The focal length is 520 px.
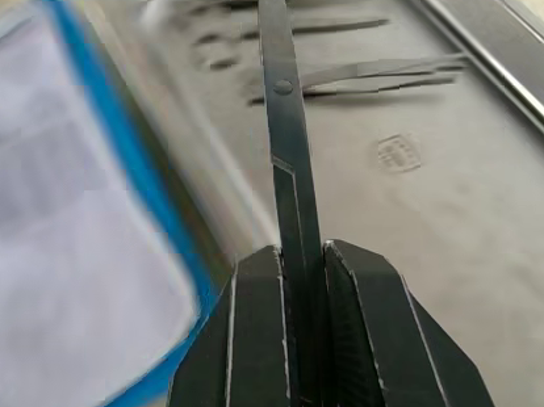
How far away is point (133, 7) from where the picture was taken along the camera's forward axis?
235 mm

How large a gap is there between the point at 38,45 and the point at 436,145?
0.165 meters

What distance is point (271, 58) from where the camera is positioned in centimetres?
12.4

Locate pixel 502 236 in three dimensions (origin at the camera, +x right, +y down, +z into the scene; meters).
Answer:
(0.087, 0.013, 0.197)

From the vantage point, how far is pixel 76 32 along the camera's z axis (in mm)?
195

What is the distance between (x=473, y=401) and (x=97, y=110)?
6.13 inches

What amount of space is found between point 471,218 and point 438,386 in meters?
0.152

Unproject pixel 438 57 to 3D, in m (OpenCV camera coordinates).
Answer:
(0.079, -0.069, 0.249)

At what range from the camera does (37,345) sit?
145 millimetres

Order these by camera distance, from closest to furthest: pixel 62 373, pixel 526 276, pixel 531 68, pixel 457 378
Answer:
pixel 457 378 < pixel 62 373 < pixel 526 276 < pixel 531 68

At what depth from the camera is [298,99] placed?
4.52 inches

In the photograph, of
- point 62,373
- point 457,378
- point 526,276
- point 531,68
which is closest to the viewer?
point 457,378

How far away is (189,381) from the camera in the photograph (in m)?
0.062

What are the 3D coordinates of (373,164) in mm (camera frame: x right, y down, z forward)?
(41, -15, 209)

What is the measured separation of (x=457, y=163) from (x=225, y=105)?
0.100 m

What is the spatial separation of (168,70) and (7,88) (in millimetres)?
65

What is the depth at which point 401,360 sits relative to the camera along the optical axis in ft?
0.204

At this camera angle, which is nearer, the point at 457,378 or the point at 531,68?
the point at 457,378

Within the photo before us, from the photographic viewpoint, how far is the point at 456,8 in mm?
259

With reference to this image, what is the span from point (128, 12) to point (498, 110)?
172 mm

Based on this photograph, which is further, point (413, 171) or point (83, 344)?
point (413, 171)

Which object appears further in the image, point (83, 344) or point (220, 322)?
point (83, 344)

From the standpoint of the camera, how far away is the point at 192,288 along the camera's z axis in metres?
0.144
